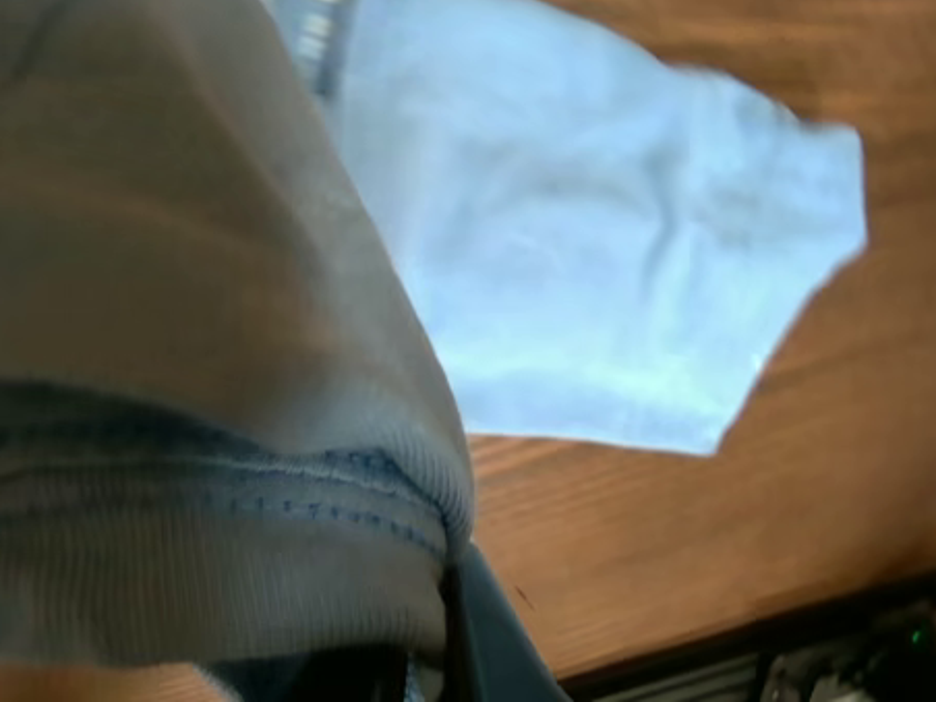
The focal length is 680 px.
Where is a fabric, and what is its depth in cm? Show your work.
Pixel: (616, 206)
Edge pixels: (482, 432), (636, 45)
Span in the image = √((636 − 482)² + (432 − 45)²) = 417 px
Physical span ≈ 15.7 cm
Depth = focal length × physical span ÷ span in the image = 680 × 15.7 ÷ 417 = 25.6 cm
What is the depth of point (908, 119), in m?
0.289
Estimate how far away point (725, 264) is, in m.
0.263
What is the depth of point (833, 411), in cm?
36.2
